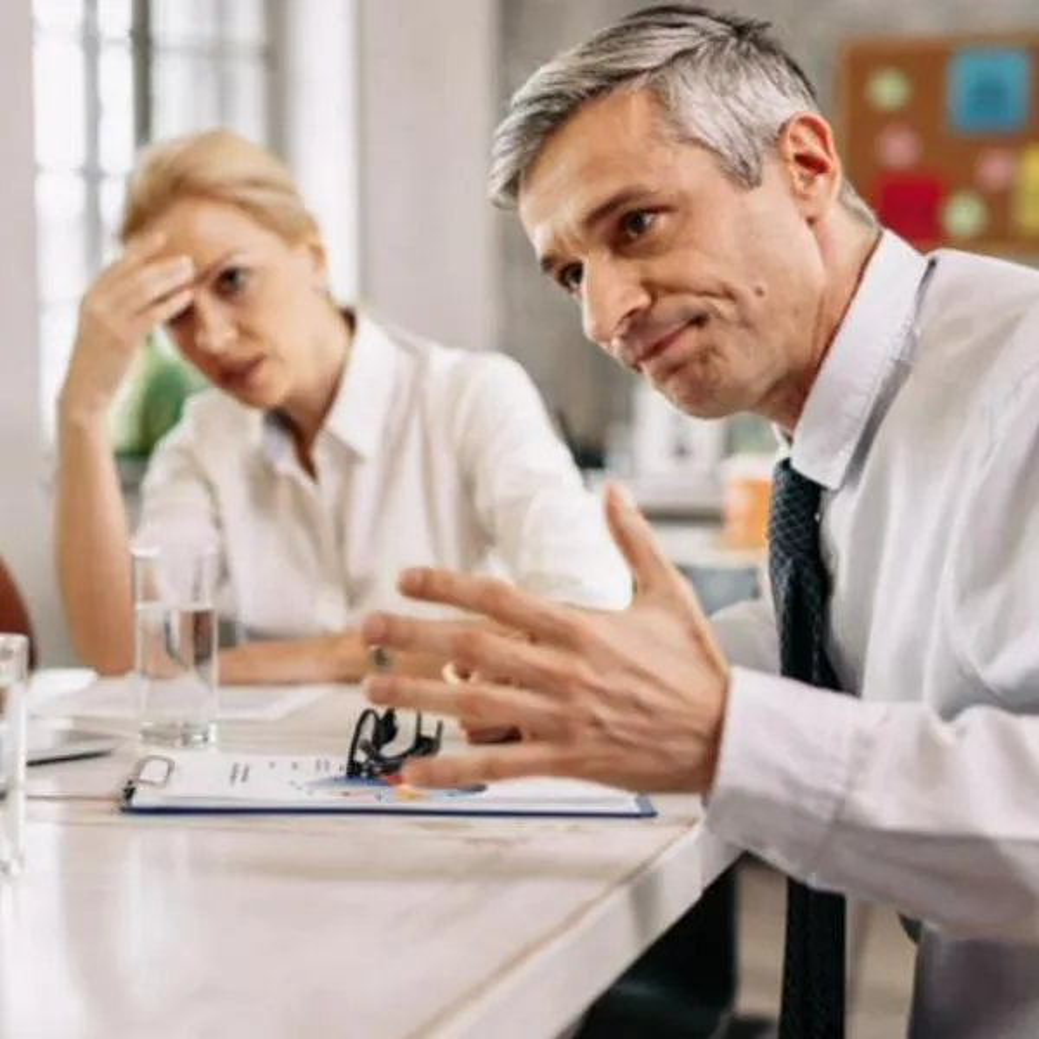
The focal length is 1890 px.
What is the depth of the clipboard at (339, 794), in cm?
132.8
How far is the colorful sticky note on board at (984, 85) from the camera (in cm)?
487.9
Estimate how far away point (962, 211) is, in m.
4.945
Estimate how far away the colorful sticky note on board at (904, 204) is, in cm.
495.7
